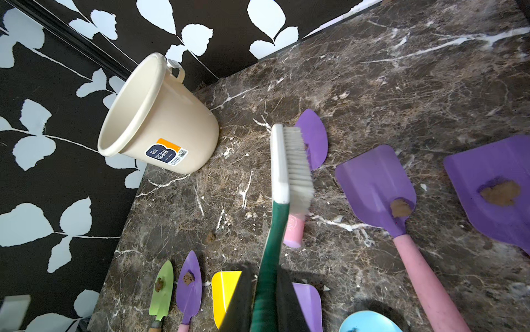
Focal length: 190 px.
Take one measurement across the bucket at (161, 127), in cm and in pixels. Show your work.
Physical size ~ 24.9 cm
Opposite edges: (116, 96), (214, 149)
Size in pixels = sqrt((214 - 116)**2 + (149 - 96)**2) = 111 px
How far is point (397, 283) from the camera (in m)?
0.201
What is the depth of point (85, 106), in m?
0.579
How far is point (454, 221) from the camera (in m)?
0.193
